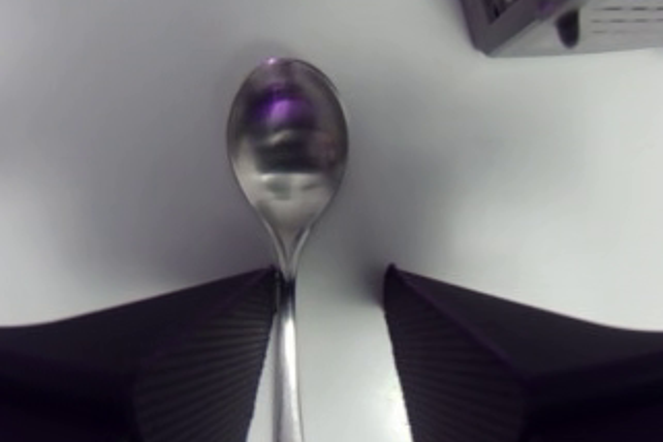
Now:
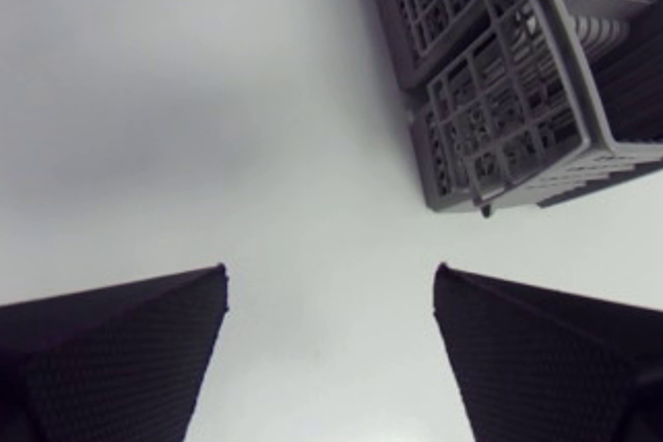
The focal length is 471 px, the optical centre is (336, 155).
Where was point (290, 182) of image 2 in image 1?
[225, 23]
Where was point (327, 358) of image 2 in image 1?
[299, 315]
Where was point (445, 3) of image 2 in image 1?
out of view
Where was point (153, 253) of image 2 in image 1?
[41, 160]
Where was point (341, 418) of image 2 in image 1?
[329, 408]
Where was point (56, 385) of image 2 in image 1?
on the gripper
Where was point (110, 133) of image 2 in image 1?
out of view
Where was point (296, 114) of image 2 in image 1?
out of view
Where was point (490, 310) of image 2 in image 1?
on the gripper
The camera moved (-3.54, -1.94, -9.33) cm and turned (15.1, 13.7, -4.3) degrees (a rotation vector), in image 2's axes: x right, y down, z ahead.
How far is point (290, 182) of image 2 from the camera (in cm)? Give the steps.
In image 1: (225, 23)
Lens distortion: too large to triangulate
Estimated depth ≈ 20.7 cm
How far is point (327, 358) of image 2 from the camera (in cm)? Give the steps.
In image 1: (299, 315)
Lens distortion: too large to triangulate
Estimated depth ≈ 18.9 cm
